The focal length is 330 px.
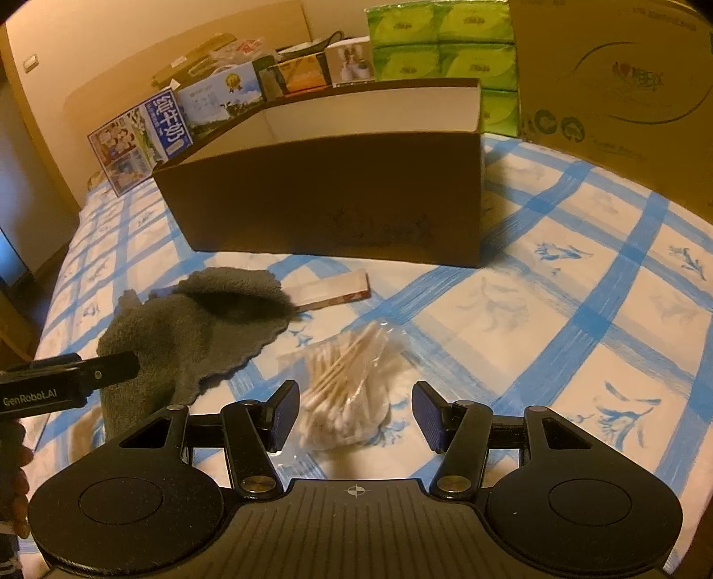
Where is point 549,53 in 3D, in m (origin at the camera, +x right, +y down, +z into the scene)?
(0.267, -0.350, 0.298)

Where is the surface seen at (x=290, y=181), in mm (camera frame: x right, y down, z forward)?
(-54, -105, 261)

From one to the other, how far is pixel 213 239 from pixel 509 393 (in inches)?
13.22

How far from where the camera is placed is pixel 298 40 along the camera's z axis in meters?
1.404

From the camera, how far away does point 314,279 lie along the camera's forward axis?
0.969 ft

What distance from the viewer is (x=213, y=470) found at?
17.7cm

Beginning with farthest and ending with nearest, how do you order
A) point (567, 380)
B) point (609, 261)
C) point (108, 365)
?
point (609, 261)
point (567, 380)
point (108, 365)

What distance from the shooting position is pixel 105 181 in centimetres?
101.6

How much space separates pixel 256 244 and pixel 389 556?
0.335 meters

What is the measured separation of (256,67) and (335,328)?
2.610 ft

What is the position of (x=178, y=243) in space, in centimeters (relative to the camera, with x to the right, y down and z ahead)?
(-24.8, -8.9, 41.4)

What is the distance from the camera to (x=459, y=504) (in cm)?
5.1

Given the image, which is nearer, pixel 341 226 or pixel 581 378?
pixel 581 378

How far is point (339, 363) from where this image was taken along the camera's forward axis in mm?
189

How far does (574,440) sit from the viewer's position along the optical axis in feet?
0.223

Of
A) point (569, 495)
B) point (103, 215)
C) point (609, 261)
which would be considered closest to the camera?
point (569, 495)

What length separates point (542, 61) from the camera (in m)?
0.317

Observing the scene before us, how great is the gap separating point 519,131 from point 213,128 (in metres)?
0.807

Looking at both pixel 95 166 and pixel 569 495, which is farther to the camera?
pixel 95 166

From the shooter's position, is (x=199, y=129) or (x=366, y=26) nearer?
(x=199, y=129)

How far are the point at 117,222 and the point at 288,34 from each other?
153.2 cm

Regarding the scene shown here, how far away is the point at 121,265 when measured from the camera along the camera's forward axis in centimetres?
42.3

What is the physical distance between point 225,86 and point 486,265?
846mm
